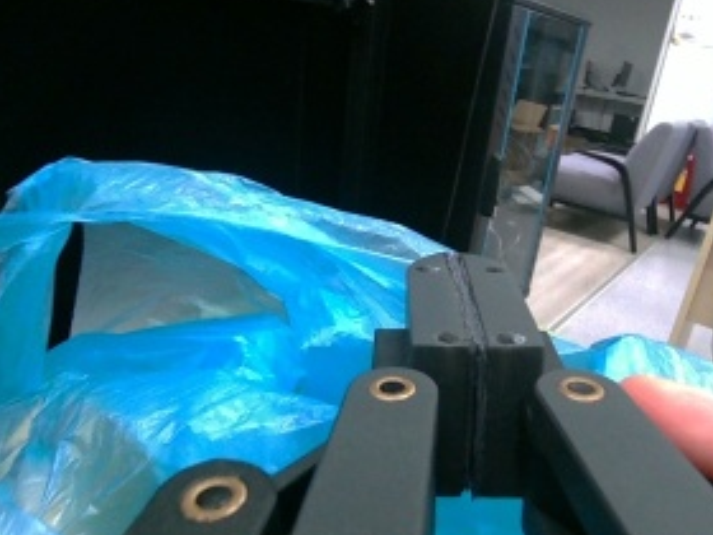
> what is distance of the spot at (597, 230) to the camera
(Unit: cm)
355.2 centimeters.
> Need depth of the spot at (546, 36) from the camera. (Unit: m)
1.623 meters.
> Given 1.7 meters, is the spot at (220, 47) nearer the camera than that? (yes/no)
Yes.
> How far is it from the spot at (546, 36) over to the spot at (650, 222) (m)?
2.584 meters.
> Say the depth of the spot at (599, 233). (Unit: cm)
351.5 centimeters.
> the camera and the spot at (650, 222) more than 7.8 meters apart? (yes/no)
No.
